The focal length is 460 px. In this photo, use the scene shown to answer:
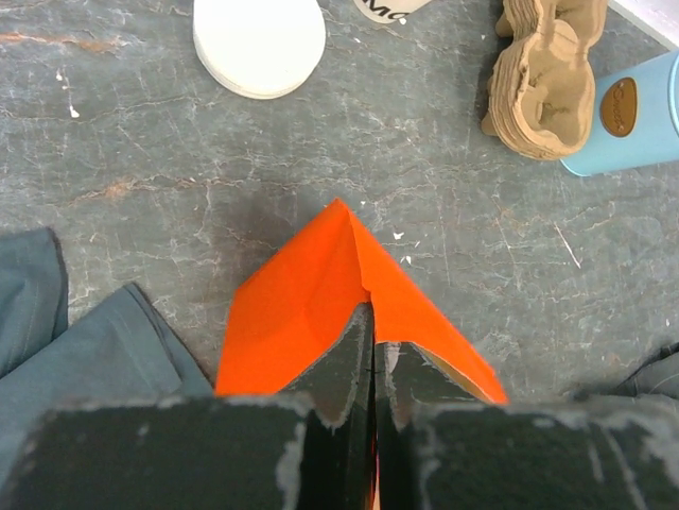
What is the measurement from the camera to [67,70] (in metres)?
0.327

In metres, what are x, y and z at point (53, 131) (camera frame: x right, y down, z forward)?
(-0.191, -0.083, 0.324)

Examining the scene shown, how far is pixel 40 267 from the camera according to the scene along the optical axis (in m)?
0.308

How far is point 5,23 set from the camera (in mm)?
314

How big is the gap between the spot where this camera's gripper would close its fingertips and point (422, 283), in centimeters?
29.9

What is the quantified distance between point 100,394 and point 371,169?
27.2cm

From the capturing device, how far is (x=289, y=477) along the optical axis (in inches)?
1.26

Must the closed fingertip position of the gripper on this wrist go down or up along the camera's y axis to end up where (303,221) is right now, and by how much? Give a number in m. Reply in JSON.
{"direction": "up", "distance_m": 0.047}

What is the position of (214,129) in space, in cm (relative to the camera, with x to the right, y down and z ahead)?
(-9.5, -9.7, 36.4)

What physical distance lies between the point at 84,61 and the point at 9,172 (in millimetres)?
90

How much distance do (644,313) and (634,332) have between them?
0.101 ft

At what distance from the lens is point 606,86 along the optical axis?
446 mm

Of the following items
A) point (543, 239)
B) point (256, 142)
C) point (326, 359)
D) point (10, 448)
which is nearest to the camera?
point (326, 359)

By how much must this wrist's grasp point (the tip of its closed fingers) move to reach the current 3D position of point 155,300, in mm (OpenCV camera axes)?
(-146, 14, 200)

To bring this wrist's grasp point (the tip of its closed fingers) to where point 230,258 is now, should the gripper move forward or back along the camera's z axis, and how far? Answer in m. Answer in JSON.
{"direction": "forward", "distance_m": 0.220}

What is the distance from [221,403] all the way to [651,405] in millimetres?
630

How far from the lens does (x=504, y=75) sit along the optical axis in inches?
16.03

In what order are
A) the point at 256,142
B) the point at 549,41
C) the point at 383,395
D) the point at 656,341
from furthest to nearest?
the point at 656,341
the point at 549,41
the point at 256,142
the point at 383,395

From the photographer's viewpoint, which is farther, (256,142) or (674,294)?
(674,294)

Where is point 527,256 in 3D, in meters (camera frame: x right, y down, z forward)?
(0.209, 0.002, 0.493)

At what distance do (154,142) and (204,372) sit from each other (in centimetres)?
17.3

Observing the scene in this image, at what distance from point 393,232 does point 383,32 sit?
184mm

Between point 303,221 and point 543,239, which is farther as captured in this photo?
point 543,239

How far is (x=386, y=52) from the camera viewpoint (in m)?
0.422

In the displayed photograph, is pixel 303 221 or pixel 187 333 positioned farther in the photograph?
pixel 303 221

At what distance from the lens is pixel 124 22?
1.114 feet

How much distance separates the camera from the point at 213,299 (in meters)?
0.364
